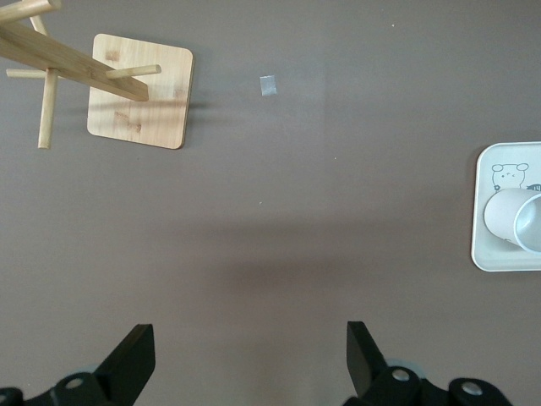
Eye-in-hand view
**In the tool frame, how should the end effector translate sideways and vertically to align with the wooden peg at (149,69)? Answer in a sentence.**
The gripper should go 0.135 meters left and 0.202 meters up.

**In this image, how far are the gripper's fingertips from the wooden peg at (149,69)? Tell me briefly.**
roughly 0.338 meters

